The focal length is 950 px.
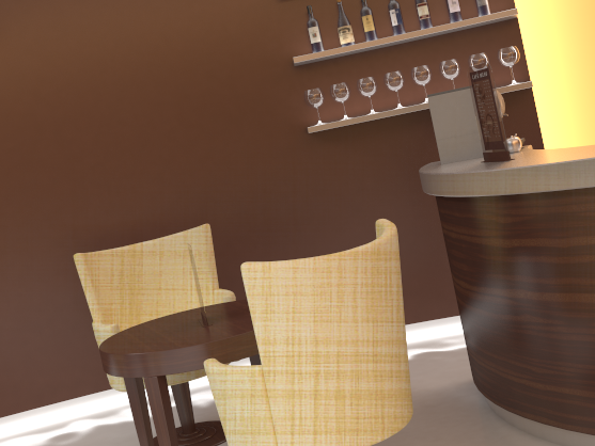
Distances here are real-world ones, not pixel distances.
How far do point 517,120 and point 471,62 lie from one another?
46 cm

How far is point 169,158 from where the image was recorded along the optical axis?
5.75m

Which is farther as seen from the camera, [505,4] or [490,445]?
[505,4]

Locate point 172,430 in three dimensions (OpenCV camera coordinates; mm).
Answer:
(-482, 795, 3685)

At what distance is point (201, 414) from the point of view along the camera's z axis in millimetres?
5196

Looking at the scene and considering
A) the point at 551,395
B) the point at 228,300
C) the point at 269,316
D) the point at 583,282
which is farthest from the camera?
the point at 228,300

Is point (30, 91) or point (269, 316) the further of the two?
point (30, 91)

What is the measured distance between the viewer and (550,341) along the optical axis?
3.65 metres

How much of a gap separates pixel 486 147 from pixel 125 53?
8.29 ft

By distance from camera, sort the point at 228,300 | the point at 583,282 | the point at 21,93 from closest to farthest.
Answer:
1. the point at 583,282
2. the point at 228,300
3. the point at 21,93

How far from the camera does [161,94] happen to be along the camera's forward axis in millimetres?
5727

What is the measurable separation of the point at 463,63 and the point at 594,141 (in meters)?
1.21

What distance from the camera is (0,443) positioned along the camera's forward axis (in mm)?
5406

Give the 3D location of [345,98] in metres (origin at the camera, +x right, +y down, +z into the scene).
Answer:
(0.29, -0.74, 5.65)

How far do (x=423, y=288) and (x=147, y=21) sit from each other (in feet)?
7.71

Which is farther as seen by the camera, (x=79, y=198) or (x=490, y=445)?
(x=79, y=198)

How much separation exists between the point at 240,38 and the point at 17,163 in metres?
1.55

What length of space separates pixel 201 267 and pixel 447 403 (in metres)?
1.41

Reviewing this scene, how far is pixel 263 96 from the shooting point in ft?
19.0

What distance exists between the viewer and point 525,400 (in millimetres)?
3872

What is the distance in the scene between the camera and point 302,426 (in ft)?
10.1

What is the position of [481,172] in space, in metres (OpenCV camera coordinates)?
(0.70, -0.20, 3.68)

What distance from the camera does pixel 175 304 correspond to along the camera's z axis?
5.04 metres
